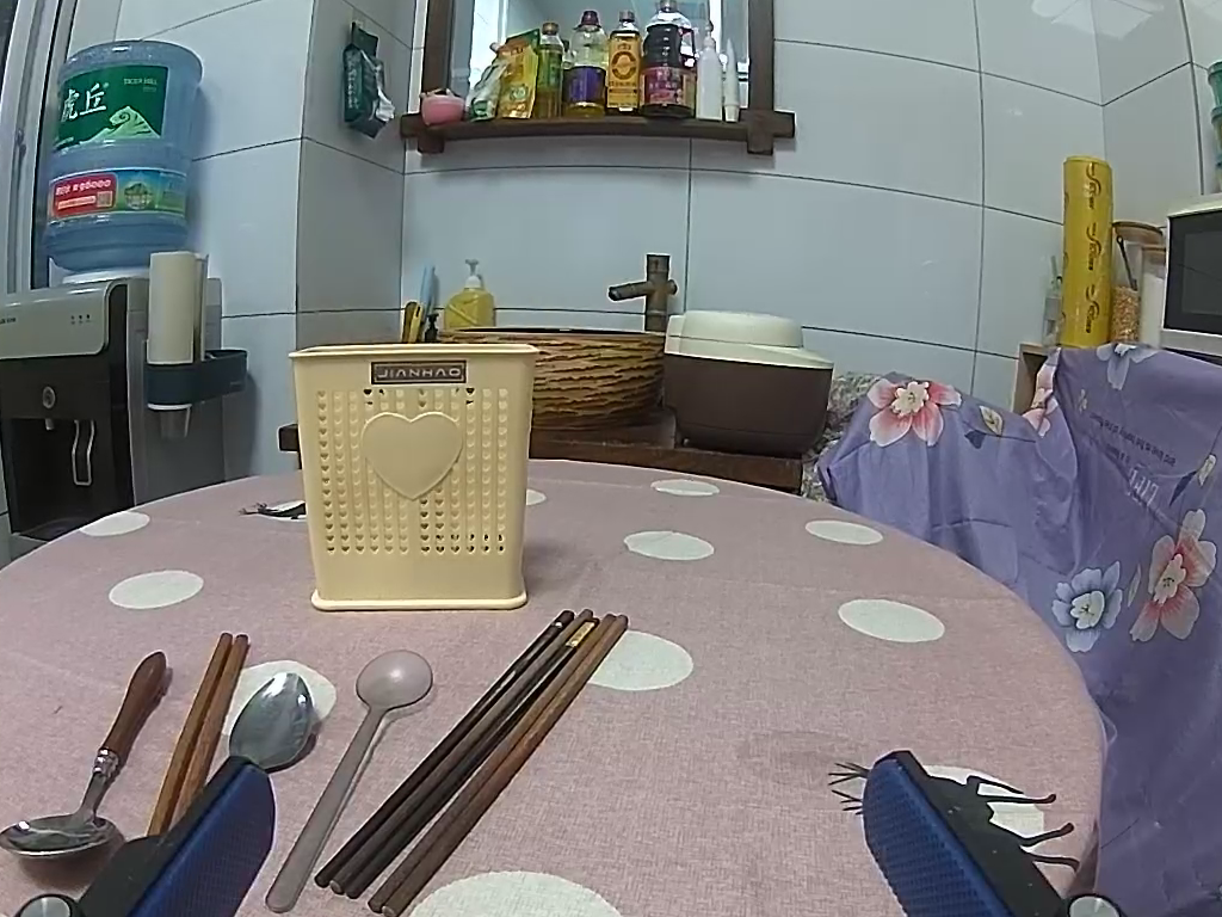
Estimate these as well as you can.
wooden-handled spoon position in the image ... column 88, row 785
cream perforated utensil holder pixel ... column 413, row 480
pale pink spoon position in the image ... column 396, row 682
